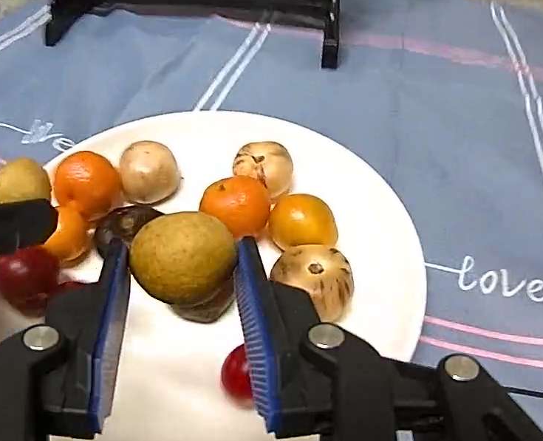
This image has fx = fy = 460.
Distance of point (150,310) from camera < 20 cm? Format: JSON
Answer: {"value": false}
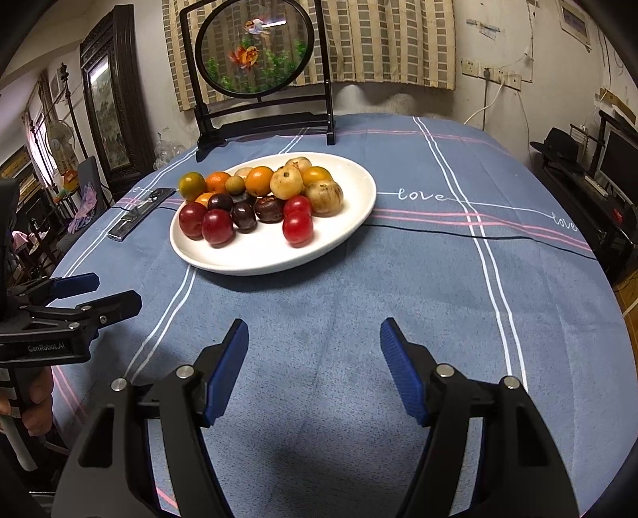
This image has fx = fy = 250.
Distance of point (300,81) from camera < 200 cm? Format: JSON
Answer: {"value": true}
